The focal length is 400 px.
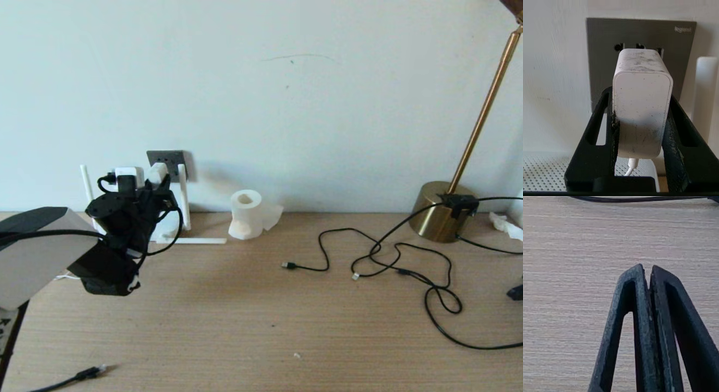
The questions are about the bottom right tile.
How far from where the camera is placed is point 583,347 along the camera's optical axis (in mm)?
254

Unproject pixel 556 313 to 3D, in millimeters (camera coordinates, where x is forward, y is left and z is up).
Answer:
(266, 44, -13)

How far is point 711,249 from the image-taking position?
0.304 meters

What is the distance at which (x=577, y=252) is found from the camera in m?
0.295

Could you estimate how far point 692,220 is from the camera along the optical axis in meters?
0.318

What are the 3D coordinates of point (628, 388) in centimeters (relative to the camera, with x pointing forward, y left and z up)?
(24.1, -0.4, -5.7)

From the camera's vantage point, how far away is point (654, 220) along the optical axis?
12.42 inches

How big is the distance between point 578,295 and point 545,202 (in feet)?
0.302

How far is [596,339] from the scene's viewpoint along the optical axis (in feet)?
0.848

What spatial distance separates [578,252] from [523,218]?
54mm

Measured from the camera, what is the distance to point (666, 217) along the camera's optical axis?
318 mm

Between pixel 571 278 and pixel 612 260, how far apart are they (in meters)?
0.034

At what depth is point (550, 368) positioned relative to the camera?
245mm

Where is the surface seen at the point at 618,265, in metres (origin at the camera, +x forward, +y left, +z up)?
(0.291, 0.002, 0.021)

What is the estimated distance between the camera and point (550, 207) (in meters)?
0.316
